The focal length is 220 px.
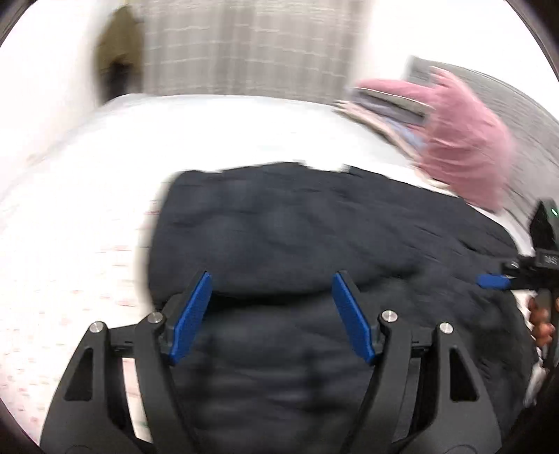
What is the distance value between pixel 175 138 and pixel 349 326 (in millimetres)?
657

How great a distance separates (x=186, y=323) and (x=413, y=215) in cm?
46.6

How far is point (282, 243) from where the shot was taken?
9.64 inches

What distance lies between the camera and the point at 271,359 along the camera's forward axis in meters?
0.154

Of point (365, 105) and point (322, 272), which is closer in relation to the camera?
point (322, 272)

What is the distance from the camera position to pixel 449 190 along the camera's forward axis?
0.562 m

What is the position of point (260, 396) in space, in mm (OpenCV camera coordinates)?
(-11, 139, 132)

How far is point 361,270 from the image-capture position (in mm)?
243

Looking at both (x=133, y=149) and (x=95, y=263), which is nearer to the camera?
(x=95, y=263)

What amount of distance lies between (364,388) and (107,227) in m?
0.385

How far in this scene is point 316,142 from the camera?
0.690 meters

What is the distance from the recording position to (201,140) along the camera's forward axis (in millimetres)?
571

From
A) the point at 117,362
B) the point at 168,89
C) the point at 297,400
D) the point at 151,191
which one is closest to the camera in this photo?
the point at 117,362

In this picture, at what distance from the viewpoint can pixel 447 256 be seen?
304 millimetres

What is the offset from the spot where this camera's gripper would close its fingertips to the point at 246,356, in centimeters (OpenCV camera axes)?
(-2.2, 7.3, 2.0)

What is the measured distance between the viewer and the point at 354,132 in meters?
0.933

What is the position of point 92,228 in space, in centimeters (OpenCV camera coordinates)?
(-28.6, 0.7, 25.1)

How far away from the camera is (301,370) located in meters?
0.152

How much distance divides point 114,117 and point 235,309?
1.125 metres

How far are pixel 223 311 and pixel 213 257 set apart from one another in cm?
5.5

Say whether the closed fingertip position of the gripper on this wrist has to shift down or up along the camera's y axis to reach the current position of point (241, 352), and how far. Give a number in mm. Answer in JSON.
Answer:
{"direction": "down", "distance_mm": 69}

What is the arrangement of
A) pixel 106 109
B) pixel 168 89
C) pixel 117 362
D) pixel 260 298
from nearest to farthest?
pixel 117 362 < pixel 260 298 < pixel 106 109 < pixel 168 89

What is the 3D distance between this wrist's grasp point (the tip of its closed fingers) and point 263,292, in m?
0.071

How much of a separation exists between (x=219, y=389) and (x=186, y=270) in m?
0.115

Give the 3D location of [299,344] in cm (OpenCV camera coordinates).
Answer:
(2.3, 10.5, 16.7)

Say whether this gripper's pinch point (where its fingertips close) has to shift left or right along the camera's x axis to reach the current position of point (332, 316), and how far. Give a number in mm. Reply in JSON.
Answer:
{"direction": "right", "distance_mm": 57}

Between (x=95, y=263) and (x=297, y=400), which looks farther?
(x=95, y=263)
